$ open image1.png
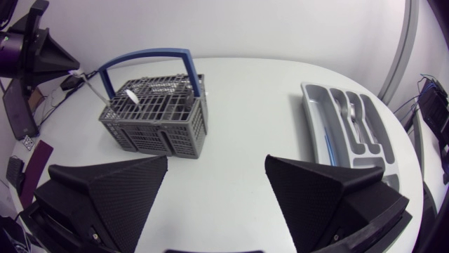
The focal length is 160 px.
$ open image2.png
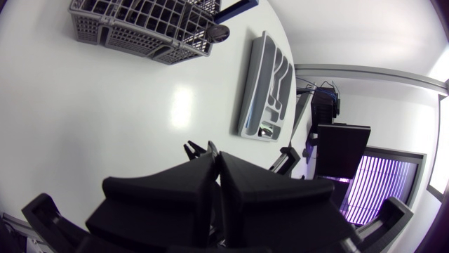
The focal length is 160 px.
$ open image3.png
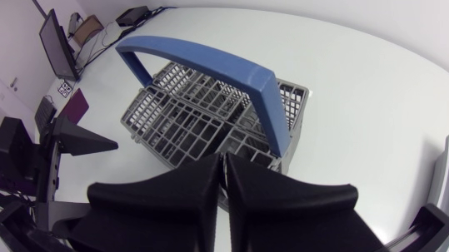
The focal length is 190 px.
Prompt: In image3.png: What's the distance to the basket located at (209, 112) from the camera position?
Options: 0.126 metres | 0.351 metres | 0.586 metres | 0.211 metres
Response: 0.211 metres

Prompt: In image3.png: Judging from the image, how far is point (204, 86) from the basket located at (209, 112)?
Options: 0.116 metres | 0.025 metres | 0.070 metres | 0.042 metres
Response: 0.042 metres

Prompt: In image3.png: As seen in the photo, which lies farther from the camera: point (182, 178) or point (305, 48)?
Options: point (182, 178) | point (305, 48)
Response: point (305, 48)

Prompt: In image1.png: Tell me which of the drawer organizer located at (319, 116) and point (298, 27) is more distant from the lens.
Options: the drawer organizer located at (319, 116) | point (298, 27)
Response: point (298, 27)

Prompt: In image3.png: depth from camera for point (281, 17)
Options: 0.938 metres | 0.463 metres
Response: 0.463 metres

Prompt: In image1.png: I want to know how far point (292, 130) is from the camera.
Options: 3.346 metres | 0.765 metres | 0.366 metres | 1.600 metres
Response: 0.366 metres

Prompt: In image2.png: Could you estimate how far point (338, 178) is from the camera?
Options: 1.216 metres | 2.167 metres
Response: 1.216 metres

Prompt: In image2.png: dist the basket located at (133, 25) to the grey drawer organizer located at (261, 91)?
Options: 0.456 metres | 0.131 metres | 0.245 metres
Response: 0.456 metres

